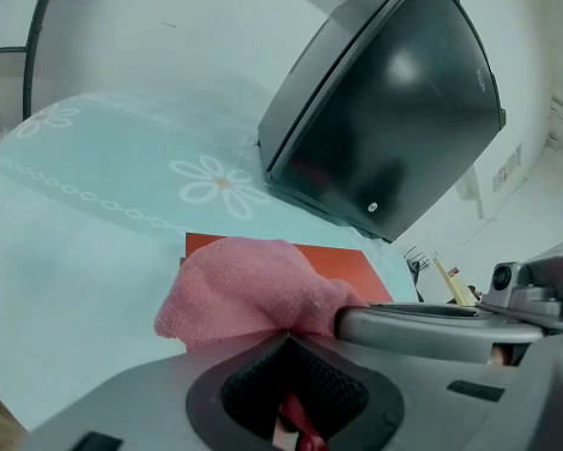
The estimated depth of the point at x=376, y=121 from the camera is 23.6 centimetres.
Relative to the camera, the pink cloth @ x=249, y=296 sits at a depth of 10.4 centimetres.
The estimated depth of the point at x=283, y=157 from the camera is 27.4 centimetres.
